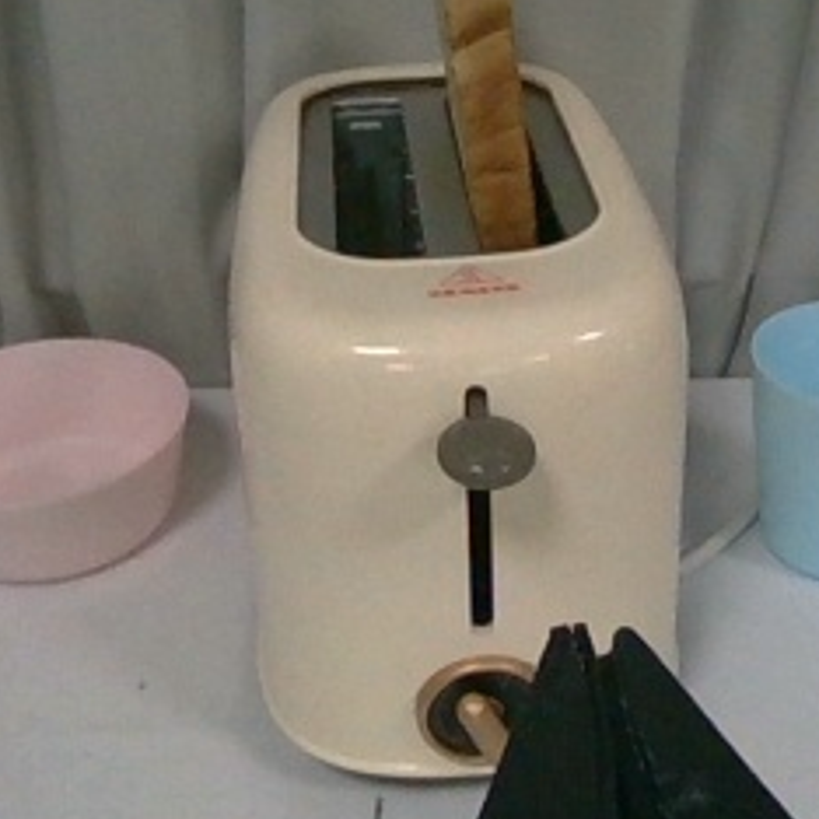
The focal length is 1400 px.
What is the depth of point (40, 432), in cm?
58.9
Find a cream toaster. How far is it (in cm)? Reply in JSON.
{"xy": [460, 414], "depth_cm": 36.0}
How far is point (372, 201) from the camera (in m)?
0.458
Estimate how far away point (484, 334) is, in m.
0.360
